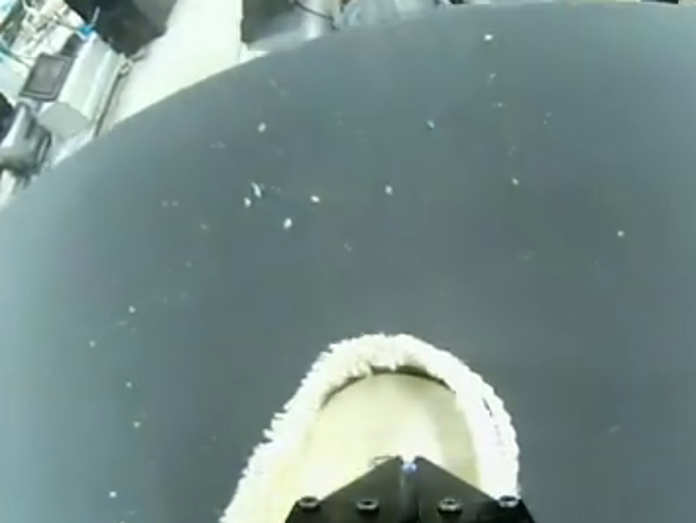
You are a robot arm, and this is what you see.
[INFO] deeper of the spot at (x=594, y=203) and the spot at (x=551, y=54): spot at (x=551, y=54)
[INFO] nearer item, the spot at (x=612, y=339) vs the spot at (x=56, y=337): spot at (x=612, y=339)
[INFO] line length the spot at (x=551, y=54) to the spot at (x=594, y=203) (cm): 9
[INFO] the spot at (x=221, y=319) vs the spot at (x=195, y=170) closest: spot at (x=221, y=319)
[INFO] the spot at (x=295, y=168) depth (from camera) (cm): 20
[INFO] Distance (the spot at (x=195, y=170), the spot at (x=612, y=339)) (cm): 22
